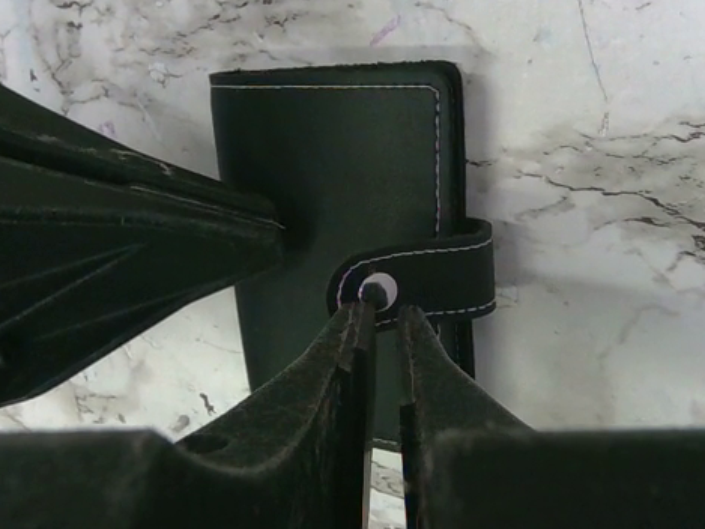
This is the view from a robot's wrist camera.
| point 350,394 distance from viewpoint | 105 mm. |
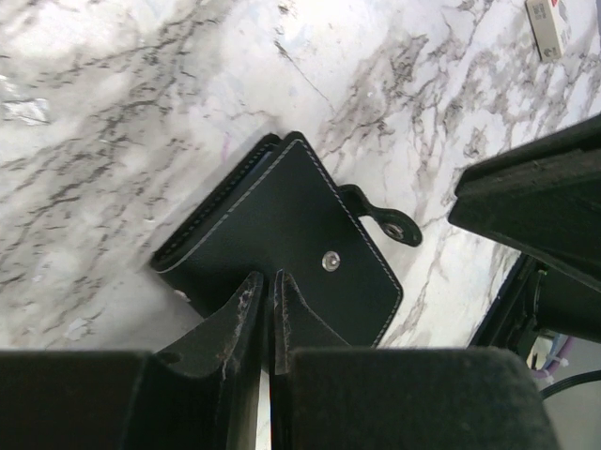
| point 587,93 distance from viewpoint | 424 mm. |
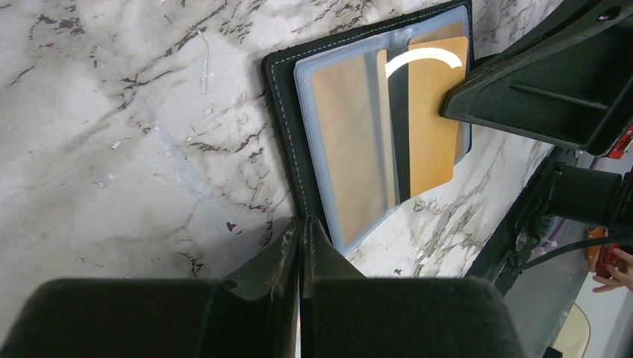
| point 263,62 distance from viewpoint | 120 mm. |
